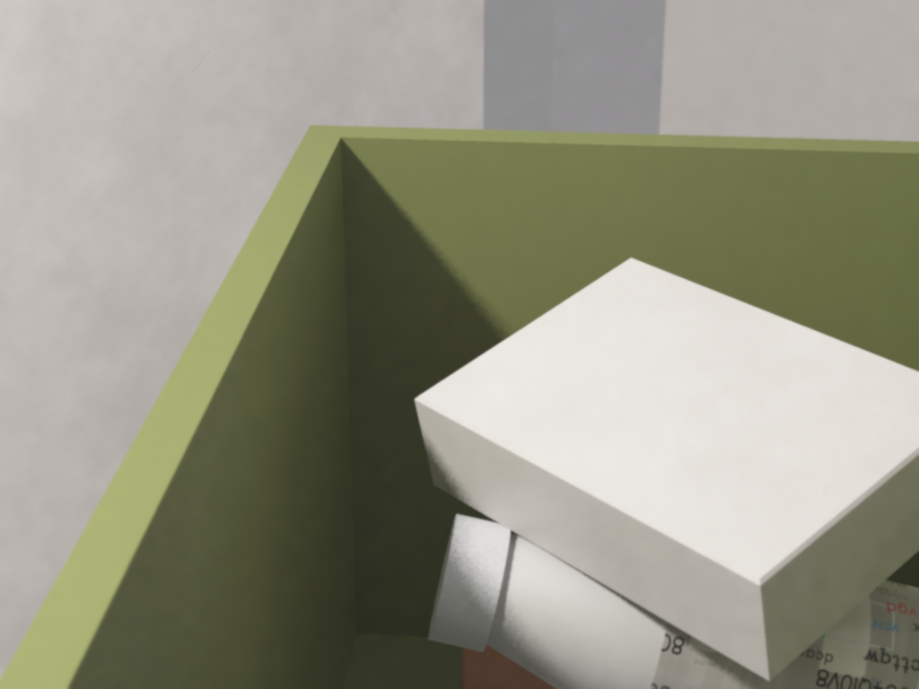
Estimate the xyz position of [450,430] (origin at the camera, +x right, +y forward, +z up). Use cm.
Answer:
(-0.2, 39.6, -2.0)

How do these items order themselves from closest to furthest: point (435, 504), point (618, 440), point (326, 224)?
point (618, 440) < point (326, 224) < point (435, 504)

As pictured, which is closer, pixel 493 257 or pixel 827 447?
pixel 827 447

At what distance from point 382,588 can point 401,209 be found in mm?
128

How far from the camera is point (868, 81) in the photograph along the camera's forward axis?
3260mm

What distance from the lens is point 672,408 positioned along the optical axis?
381mm

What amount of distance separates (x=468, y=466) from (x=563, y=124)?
1326 mm

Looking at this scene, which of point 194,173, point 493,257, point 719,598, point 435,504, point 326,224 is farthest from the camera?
point 194,173

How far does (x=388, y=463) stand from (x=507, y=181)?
0.324 ft

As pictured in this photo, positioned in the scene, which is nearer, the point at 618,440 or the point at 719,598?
the point at 719,598

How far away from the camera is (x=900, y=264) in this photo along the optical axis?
1.580 ft

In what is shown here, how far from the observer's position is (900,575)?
524mm

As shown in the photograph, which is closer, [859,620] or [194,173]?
[859,620]

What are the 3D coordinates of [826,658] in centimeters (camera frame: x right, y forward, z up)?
(8.2, 38.1, -7.0)

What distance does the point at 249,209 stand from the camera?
0.94 meters

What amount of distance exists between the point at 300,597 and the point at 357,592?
0.338 feet

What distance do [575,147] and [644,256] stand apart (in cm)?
3.8

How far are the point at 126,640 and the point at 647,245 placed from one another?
0.806 ft

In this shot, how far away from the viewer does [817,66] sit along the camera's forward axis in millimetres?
3350

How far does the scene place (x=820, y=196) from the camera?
476 mm

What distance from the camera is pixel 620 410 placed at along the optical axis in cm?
38.4

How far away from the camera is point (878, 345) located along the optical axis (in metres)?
0.49

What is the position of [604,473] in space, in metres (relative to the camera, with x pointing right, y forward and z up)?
(0.031, 0.366, -0.028)
